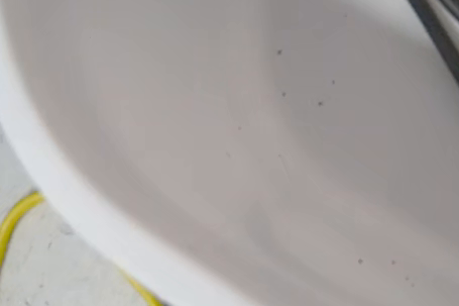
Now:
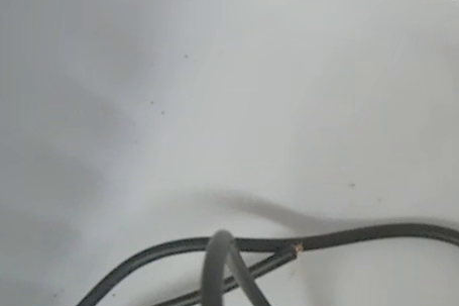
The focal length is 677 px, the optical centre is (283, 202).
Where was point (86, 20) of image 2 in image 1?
out of view
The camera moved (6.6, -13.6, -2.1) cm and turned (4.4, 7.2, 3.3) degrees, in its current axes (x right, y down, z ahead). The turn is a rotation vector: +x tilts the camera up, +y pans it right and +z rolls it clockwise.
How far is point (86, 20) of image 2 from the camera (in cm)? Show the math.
In image 1: out of view, so can't triangulate
Estimated depth ~ 15.9 cm
